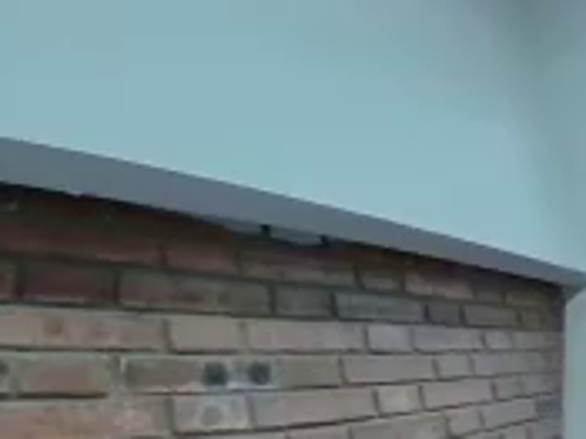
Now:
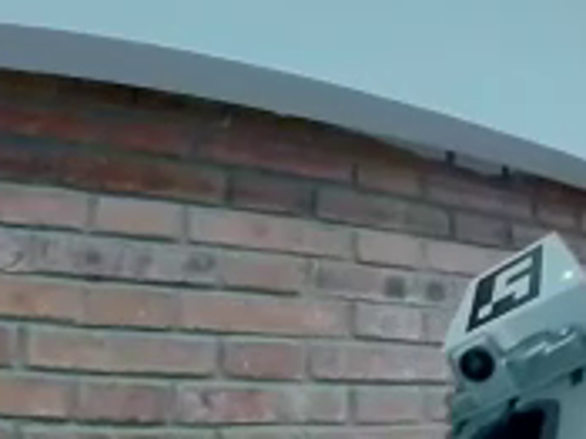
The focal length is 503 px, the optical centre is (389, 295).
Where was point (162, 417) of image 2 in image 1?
out of view
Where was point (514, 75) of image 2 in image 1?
[327, 143]
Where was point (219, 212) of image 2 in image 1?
[8, 309]
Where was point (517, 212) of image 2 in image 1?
[339, 281]
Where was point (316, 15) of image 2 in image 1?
[112, 85]
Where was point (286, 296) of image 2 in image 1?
[92, 399]
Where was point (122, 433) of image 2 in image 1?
out of view
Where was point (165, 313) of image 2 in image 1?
out of view
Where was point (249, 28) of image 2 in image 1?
[36, 101]
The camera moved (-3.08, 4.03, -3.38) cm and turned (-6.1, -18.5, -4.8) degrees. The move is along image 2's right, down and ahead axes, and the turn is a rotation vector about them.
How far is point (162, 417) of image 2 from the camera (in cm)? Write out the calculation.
In image 1: out of view, so can't triangulate
Depth by eye ≈ 60.9 cm
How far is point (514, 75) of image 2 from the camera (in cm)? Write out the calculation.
In image 1: (327, 143)
Lens distortion: too large to triangulate
Depth by eye ≈ 81.0 cm
